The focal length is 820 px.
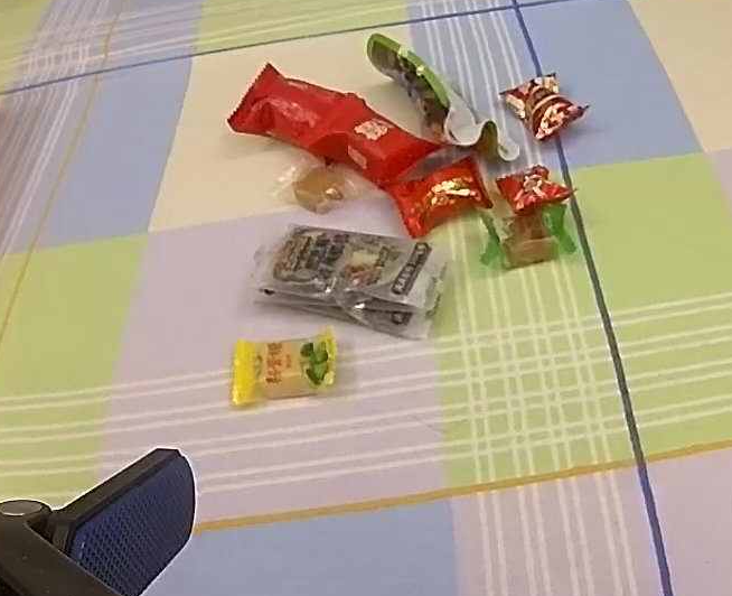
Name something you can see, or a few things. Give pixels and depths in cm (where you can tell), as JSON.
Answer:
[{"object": "green packet", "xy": [427, 89], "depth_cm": 43.9}, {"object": "yellow candy", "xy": [283, 369], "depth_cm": 34.6}, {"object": "long red packet", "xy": [331, 124], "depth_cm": 43.6}, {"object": "clear grey packet", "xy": [354, 276]}]

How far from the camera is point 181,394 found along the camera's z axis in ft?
1.18

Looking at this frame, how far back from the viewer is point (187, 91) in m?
0.52

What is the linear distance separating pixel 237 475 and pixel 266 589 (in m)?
0.05

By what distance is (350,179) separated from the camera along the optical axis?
1.437 feet

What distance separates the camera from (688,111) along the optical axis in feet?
1.44

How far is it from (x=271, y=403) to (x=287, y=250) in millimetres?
72

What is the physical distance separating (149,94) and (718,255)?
363mm

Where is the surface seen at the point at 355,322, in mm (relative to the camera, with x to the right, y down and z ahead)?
(-5, 11, 373)

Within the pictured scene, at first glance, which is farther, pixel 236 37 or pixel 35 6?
pixel 35 6

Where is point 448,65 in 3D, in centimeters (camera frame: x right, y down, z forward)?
(4.9, -14.2, 50.0)

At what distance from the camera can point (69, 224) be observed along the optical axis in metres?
0.45

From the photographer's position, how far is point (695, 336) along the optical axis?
0.34 m

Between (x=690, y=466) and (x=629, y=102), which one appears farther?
(x=629, y=102)

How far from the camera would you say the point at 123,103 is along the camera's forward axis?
52.4 centimetres

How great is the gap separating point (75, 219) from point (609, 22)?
1.157 feet

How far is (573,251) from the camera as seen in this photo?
1.246 feet

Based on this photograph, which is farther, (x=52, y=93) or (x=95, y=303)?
(x=52, y=93)
